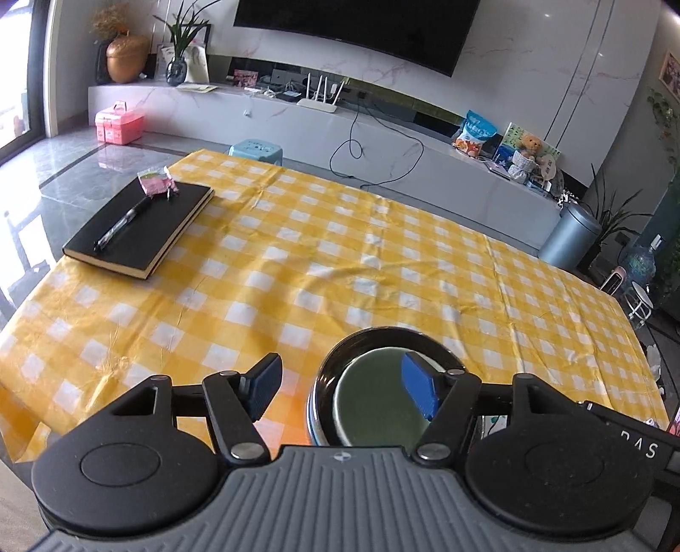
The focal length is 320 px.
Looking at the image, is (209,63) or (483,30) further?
(209,63)

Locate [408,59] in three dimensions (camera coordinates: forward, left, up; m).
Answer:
(1.278, -0.339, 1.128)

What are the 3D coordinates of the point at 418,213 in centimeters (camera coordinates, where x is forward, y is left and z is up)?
(60.9, -15.4, 14.0)

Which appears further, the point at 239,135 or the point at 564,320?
the point at 239,135

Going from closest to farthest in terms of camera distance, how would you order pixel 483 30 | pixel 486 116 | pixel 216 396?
pixel 216 396 → pixel 483 30 → pixel 486 116

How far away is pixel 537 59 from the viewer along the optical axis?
1163 millimetres

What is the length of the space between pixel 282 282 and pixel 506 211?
160.3 cm

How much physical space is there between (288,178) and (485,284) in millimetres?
404

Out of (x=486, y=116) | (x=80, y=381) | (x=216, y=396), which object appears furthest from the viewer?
(x=486, y=116)

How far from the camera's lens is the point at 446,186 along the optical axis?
5.077 ft

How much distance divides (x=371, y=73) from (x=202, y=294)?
1.626 m

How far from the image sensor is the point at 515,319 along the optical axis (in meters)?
0.448

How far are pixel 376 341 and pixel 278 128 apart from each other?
60.67 inches

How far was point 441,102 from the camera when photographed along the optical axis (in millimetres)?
1483

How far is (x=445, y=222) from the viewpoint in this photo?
2.020 ft

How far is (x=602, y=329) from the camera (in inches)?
20.25

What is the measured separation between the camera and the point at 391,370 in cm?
20.5

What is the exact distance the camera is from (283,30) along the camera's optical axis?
49.10 inches

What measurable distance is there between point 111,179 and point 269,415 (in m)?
1.445

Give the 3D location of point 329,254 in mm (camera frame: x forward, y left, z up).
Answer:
(440, 17, 40)

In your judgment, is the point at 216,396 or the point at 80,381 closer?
the point at 216,396

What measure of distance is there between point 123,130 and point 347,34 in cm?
130.0

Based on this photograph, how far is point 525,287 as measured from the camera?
0.528 meters
